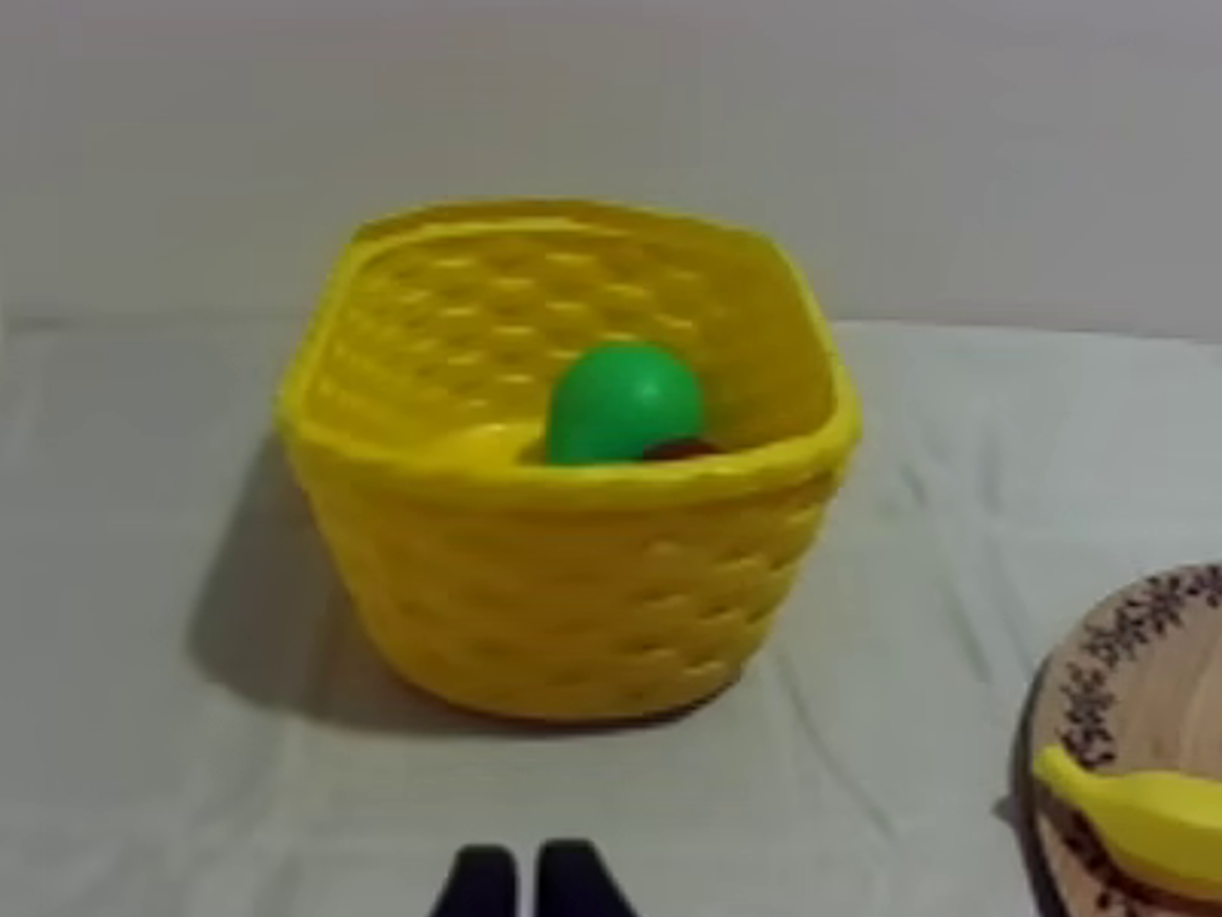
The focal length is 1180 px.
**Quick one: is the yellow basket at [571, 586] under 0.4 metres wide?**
Yes.

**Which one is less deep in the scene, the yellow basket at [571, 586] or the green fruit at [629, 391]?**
The yellow basket.

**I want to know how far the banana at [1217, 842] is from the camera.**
Approximately 0.296 metres.

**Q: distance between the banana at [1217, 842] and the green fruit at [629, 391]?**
Approximately 0.282 metres.

